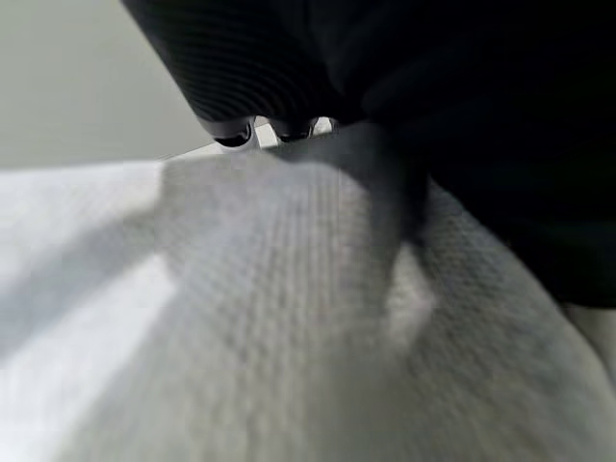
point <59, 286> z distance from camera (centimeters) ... 7.2
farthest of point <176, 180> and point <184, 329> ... point <176, 180>
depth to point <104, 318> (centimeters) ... 6.6
